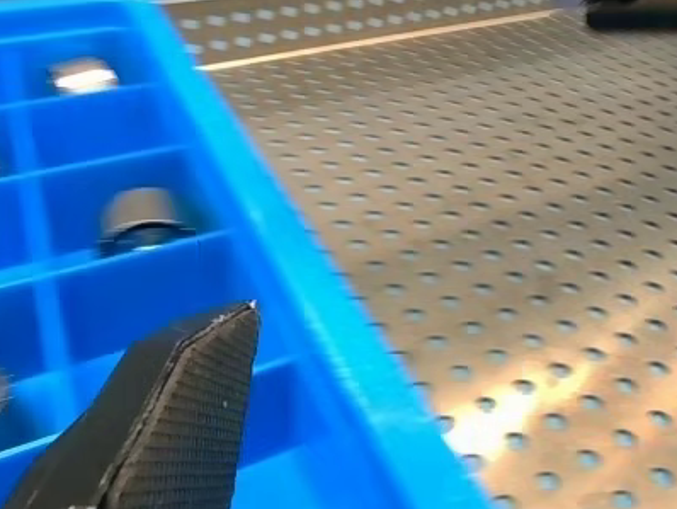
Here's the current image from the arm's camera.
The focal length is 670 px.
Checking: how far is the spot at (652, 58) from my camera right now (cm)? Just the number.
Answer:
41.2
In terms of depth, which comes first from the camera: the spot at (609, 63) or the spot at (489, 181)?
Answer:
spot at (489, 181)
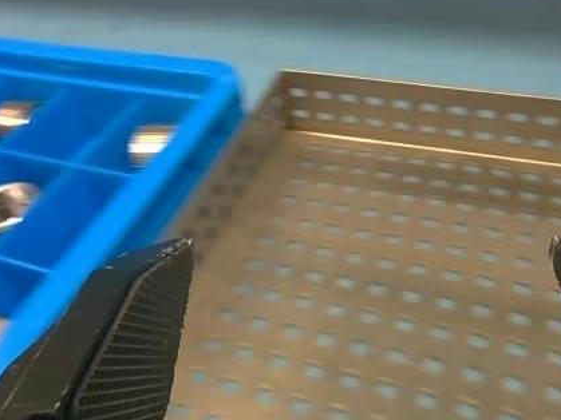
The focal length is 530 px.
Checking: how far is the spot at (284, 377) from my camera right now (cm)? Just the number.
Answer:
22.6
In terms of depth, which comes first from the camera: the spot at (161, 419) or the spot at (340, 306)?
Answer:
spot at (161, 419)
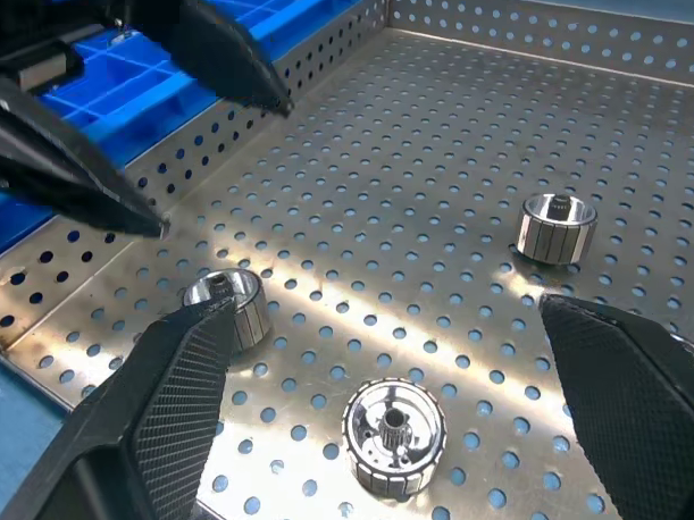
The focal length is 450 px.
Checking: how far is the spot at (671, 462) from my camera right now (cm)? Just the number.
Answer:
6.4
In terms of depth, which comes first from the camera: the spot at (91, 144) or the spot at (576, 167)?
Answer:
spot at (91, 144)
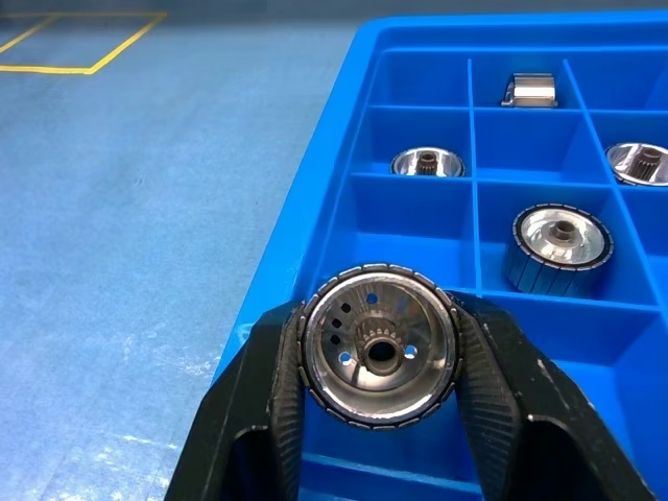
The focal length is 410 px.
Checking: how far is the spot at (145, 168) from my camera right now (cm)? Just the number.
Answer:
27.1
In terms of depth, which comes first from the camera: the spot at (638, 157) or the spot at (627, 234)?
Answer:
spot at (627, 234)
